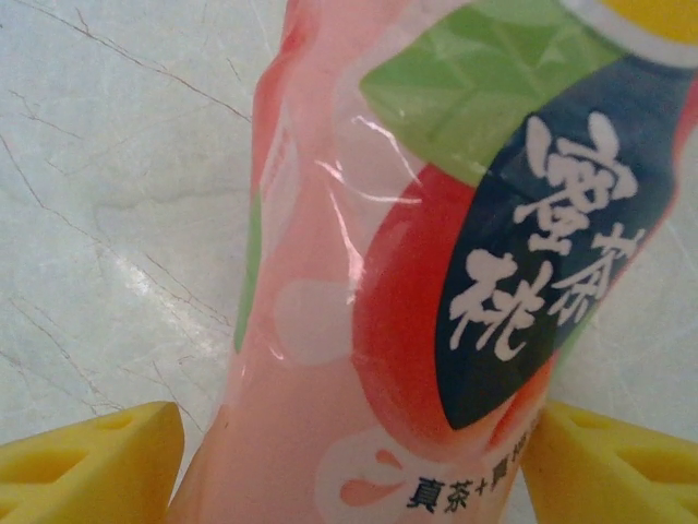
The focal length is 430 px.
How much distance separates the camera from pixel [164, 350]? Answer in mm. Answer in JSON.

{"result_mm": 124}

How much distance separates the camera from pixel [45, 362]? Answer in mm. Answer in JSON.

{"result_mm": 130}

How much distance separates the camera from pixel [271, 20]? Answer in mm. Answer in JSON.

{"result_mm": 111}

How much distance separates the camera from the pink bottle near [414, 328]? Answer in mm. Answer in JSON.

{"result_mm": 55}

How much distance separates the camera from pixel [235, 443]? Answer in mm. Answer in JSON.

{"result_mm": 63}

